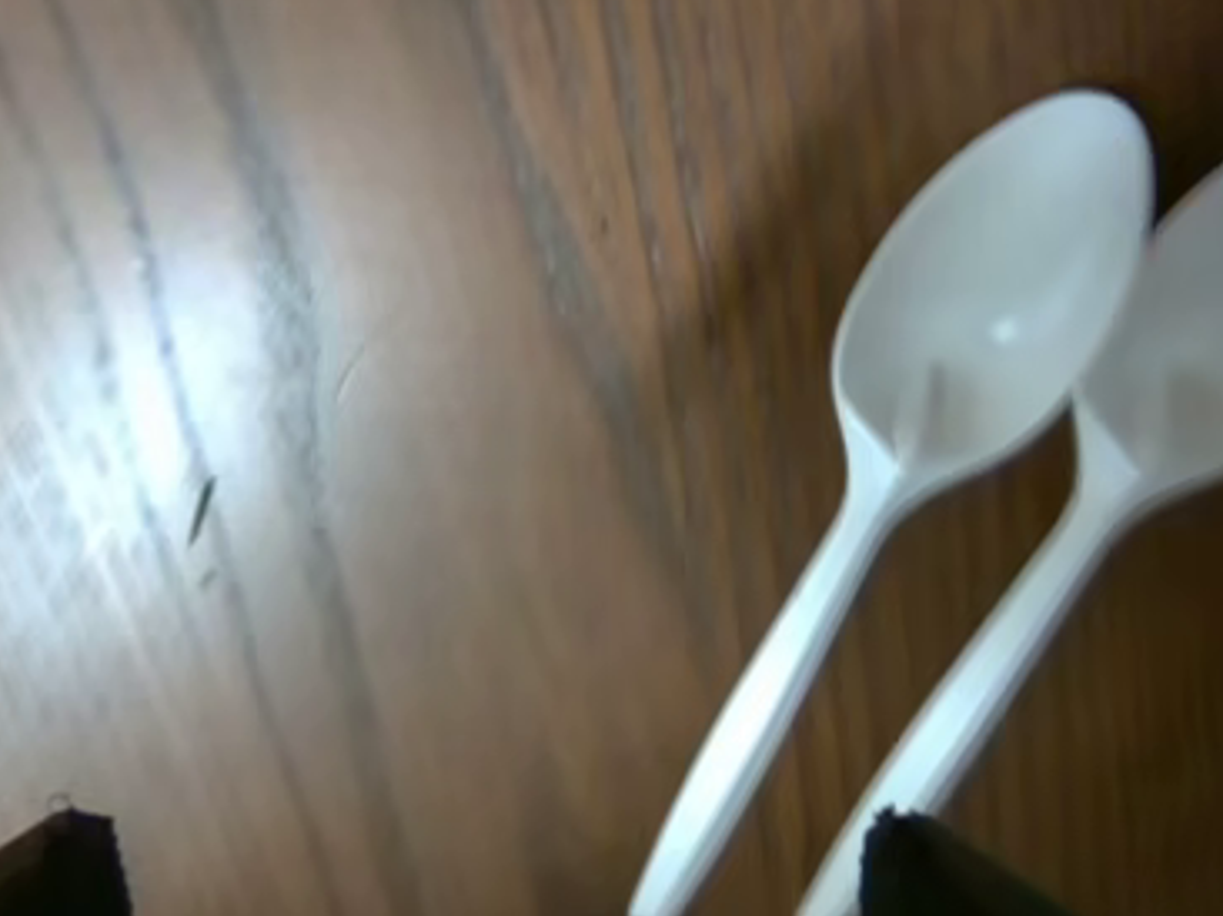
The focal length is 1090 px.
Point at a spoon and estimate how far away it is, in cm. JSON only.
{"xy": [994, 282], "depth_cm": 16.4}
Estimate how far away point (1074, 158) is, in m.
0.154
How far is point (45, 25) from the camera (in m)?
0.180
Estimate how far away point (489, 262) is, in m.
0.183
